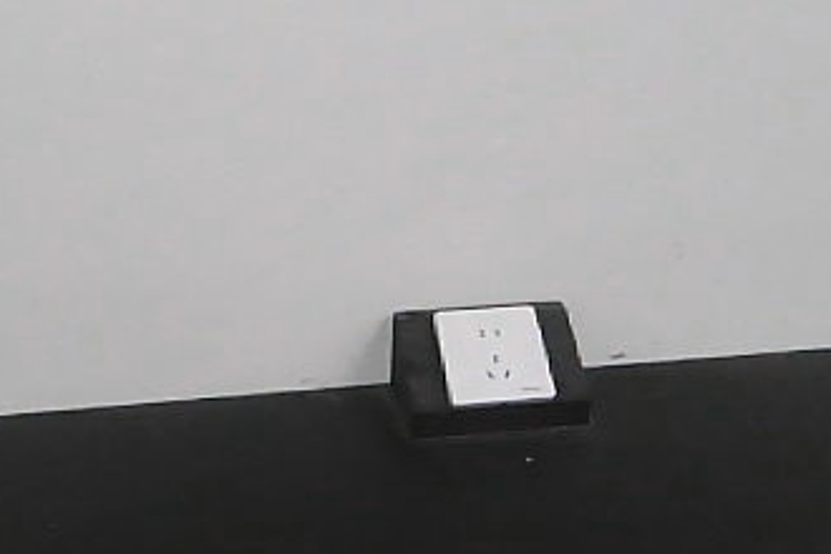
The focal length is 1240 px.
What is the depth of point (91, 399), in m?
1.013
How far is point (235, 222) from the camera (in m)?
0.974
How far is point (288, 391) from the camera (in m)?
1.038
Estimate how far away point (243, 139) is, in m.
0.948
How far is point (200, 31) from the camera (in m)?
0.906
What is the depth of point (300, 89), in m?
0.940
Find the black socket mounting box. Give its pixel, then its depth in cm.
(482, 368), 98.4 cm
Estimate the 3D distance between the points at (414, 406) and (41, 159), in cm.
34.4
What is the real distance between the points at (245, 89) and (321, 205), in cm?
11.3
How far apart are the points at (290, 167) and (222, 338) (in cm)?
15.6
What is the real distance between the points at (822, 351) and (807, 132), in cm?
20.8
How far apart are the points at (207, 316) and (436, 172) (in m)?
0.218
